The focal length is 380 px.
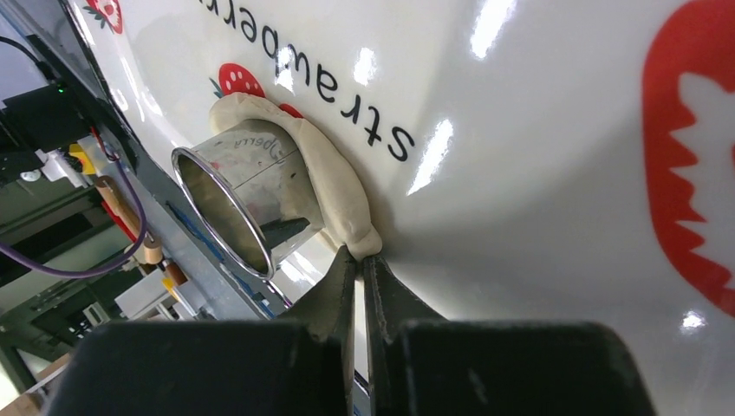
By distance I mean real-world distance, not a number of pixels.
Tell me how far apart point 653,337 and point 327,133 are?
103mm

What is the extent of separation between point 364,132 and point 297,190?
0.120 feet

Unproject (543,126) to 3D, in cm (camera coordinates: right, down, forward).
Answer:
(3.4, -1.6, 7.2)

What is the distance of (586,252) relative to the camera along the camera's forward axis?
0.081 m

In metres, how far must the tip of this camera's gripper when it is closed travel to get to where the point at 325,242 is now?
0.026

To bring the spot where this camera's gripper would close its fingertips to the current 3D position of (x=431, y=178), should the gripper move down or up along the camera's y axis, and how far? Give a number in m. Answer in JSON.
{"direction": "up", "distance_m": 0.025}

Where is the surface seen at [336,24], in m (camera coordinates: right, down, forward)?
(-0.007, -0.047, 0.095)

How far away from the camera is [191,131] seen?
223 millimetres

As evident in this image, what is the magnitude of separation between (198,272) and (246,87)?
482 millimetres

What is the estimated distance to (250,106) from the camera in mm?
139

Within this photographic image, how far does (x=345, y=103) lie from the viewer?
0.364 feet

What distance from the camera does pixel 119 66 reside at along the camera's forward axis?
0.247m

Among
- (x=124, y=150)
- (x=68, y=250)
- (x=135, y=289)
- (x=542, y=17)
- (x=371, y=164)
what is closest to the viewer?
(x=542, y=17)

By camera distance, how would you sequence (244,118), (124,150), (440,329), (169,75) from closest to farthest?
(440,329)
(244,118)
(169,75)
(124,150)

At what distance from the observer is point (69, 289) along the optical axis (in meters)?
3.964

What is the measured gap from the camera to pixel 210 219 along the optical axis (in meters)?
0.160

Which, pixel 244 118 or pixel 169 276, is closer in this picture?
pixel 244 118

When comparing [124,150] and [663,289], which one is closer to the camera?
[663,289]

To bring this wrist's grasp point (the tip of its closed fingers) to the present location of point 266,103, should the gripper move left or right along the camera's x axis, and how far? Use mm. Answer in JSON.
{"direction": "left", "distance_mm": 35}

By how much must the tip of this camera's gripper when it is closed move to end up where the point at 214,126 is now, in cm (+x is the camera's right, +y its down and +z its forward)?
(-6.4, -5.3, 1.1)

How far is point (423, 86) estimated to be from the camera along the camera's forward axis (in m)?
0.087

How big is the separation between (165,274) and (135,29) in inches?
27.03

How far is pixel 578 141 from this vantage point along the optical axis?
0.226 ft

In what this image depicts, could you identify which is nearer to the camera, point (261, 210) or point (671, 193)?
point (671, 193)

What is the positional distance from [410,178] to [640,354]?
0.070 m

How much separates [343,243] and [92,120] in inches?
16.83

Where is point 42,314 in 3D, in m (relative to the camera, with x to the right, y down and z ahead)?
(-3.281, 1.061, 3.761)
